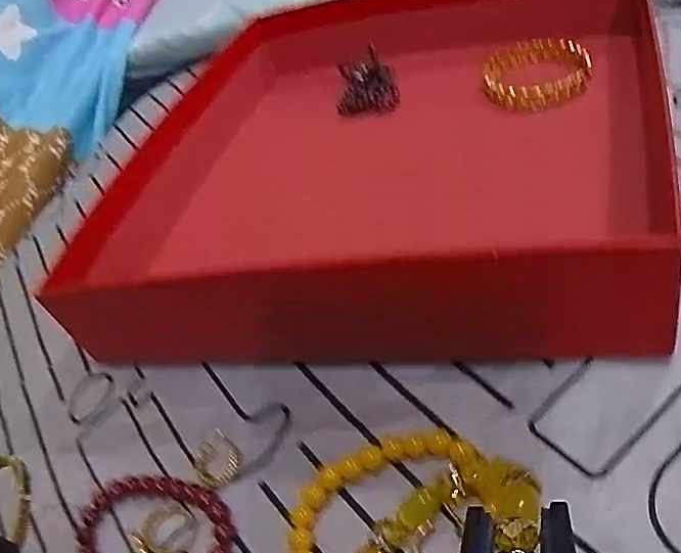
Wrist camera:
Q1. What distance is the spot at pixel (606, 328) from the camera at, in cm? Tell me briefly.
A1. Looks like 16.9 centimeters.

Q2. How far does the dark pendant located at (368, 87) lie from the point of view of this shot, in cm? Tell me briefly.
A2. Roughly 34.4 centimeters from the viewpoint.

Q3. From where this photo was taken, how far away is the spot at pixel (154, 6), in cm? Tell me briefly.
A3. 56.5 centimeters.

Q4. Of the spot at pixel (240, 459) and the spot at pixel (528, 176), which has the smaller depth? Tell me briefly.
A4. The nearer one is the spot at pixel (240, 459).

